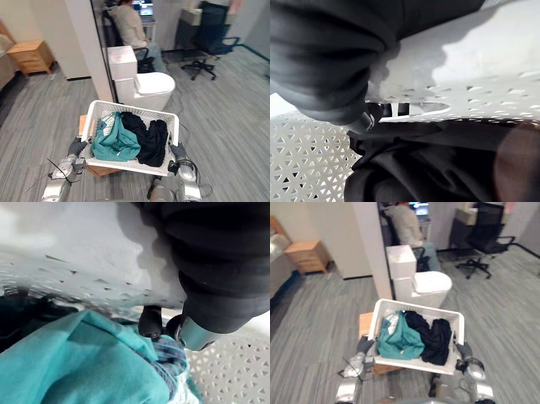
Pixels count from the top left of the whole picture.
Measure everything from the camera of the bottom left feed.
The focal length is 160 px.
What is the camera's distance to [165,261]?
7.0cm

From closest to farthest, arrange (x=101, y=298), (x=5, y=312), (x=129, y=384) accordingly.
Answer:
(x=129, y=384) → (x=101, y=298) → (x=5, y=312)

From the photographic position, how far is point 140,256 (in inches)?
2.65

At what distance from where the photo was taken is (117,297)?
0.374 ft

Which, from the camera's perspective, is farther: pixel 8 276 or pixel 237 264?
pixel 8 276

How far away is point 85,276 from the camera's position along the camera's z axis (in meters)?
0.078

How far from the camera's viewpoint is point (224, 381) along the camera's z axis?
0.598 ft

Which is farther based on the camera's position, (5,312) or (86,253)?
(5,312)

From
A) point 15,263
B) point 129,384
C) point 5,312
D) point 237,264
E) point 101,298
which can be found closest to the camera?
point 237,264

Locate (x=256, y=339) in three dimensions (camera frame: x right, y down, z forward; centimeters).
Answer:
(13.3, 4.0, 16.2)

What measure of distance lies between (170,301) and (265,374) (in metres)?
0.153

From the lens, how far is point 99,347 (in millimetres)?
109

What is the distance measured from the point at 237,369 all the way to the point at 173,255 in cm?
18.0

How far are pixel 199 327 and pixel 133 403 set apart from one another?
0.064 metres

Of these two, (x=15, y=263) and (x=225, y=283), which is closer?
(x=225, y=283)

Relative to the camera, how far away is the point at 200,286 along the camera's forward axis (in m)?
0.063

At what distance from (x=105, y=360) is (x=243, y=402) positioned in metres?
0.169

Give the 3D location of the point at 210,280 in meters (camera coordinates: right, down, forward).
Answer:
(0.027, -0.008, 0.054)

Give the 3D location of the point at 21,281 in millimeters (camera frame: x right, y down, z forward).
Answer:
(-80, -15, 117)

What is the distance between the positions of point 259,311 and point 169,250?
45 mm

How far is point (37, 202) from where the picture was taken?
0.170 feet

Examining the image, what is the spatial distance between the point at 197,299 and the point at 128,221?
42 millimetres

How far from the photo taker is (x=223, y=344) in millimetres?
192
